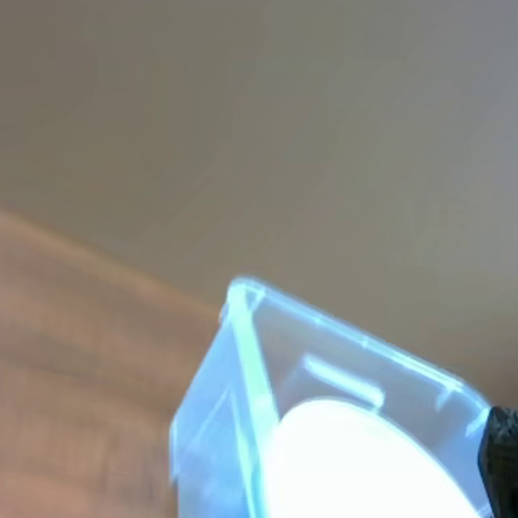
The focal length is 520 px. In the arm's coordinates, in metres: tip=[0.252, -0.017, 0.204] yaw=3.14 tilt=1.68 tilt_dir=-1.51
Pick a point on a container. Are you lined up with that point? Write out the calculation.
Container: pixel (290, 357)
Where the gripper would land if lowered straight down: below the image
Offset right in the image ~ 0.130 m
Offset up in the image ~ 0.307 m
Image right, in the arm's axes = (cos(yaw), sin(yaw)) = (cos(3.14), sin(3.14)) = (-1.000, 0.002)
Image up, in the arm's axes = (-sin(yaw), cos(yaw)) = (-0.002, -1.000)
Move = offset right * image right + offset up * image up = 0.130 * (-1.000, 0.002) + 0.307 * (-0.002, -1.000) = (-0.131, -0.307) m
Goal = tip + move = (0.252, -0.017) + (-0.131, -0.307) = (0.121, -0.324) m
Distance to move = sqrt((-0.131)**2 + (-0.307)**2) = 0.334 m
Lined up (within 0.02 m)? 0.334 >= 0.02, so no
